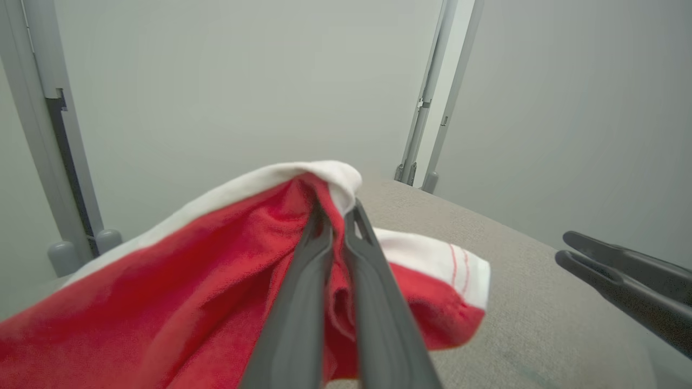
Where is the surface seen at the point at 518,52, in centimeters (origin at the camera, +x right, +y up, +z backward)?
(47.0, 36.7, -69.6)

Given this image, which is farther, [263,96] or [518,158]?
[518,158]

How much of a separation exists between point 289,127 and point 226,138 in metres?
0.168

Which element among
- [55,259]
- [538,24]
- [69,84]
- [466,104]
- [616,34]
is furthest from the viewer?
[466,104]

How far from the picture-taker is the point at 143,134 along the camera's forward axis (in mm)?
477

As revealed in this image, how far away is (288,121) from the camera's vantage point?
69.1cm

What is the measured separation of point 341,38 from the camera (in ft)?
2.273

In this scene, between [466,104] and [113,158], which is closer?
[113,158]

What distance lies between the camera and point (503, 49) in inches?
28.13

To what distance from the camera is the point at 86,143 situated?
424 mm

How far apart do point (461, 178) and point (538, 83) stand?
37.6 cm

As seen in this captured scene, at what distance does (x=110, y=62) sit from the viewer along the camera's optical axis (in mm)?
405

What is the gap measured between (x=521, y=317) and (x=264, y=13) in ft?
2.196

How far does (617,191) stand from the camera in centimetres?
63.0

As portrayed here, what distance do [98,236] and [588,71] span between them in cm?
112.9

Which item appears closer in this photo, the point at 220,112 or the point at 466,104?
the point at 220,112

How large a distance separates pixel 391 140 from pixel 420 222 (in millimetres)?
672

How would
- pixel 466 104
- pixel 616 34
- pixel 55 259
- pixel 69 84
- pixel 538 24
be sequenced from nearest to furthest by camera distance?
pixel 69 84 < pixel 55 259 < pixel 616 34 < pixel 538 24 < pixel 466 104

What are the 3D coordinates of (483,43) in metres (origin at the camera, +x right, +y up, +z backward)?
(0.394, 0.413, -0.738)

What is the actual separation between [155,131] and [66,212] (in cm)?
20.5

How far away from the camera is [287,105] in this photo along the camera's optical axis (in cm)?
66.8

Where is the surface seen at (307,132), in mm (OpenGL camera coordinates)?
(-104, 158, -748)

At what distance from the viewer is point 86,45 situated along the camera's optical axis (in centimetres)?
37.6
